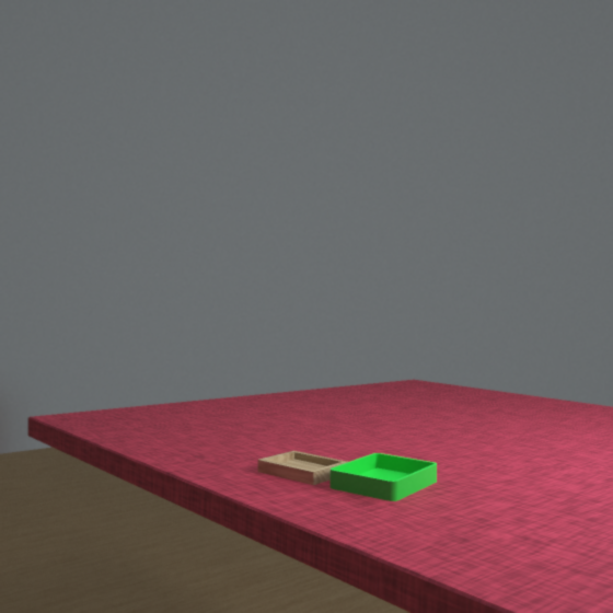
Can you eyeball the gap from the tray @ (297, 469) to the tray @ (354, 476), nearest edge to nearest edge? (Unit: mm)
12
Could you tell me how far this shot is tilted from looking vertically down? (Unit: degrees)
89
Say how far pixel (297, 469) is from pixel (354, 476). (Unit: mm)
69
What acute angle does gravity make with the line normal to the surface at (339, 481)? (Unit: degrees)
90
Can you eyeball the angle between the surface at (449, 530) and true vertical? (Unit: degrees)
90
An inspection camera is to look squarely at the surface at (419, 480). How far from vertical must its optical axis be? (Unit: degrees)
90
